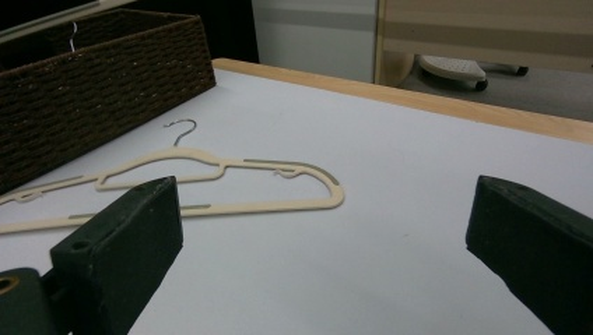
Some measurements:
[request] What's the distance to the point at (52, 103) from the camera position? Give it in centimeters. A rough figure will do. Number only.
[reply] 37
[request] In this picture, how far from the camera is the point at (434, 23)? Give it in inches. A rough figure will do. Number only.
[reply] 51
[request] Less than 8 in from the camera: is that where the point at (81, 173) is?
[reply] No
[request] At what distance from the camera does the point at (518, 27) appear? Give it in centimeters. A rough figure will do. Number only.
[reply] 113
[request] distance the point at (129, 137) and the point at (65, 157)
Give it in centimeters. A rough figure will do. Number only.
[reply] 8
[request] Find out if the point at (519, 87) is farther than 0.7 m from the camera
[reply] Yes
